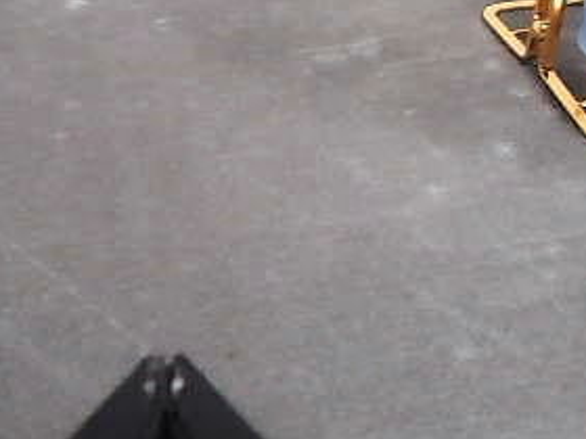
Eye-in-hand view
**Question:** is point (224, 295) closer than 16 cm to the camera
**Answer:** no

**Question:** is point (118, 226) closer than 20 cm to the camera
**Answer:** no

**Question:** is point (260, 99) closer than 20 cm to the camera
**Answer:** no

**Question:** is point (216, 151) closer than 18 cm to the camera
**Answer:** no

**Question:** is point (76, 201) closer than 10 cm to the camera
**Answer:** no

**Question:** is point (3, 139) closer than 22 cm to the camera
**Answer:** no

